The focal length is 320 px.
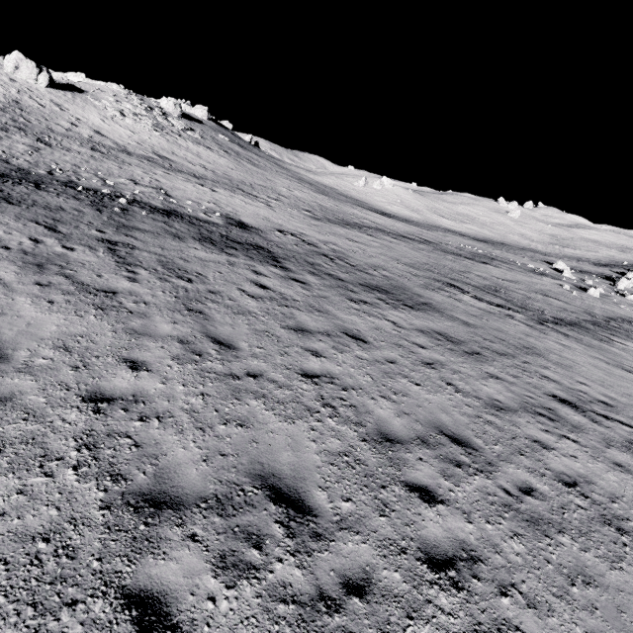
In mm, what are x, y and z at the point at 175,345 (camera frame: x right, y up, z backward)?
(-3169, -656, -7117)

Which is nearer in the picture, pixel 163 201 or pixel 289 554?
pixel 289 554

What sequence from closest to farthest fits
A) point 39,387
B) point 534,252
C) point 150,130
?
1. point 39,387
2. point 150,130
3. point 534,252

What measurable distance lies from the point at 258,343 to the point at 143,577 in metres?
5.13

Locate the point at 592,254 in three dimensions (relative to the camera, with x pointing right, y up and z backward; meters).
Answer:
(66.16, 14.79, -75.75)

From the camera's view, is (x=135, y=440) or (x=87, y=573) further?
(x=135, y=440)

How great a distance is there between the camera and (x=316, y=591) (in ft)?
12.2

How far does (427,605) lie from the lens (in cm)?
391

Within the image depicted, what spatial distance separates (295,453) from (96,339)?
4.76 metres

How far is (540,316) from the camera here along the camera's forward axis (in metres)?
18.3

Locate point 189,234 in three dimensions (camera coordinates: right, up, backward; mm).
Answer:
(-5816, 3734, -14484)

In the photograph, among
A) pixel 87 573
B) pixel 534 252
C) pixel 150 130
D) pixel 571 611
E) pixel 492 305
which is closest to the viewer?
pixel 87 573

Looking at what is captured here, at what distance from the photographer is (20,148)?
19.8 metres

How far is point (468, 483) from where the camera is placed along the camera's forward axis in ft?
19.2

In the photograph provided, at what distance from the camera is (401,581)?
407cm

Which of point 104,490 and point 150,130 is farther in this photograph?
point 150,130

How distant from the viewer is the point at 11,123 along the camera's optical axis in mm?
24125

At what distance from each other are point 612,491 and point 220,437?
8202 mm

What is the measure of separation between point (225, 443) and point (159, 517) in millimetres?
1379

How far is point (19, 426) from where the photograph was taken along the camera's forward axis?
14.9ft

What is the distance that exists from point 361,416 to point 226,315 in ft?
15.4

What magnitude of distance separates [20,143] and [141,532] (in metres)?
28.0

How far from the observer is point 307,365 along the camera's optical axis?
7809 millimetres
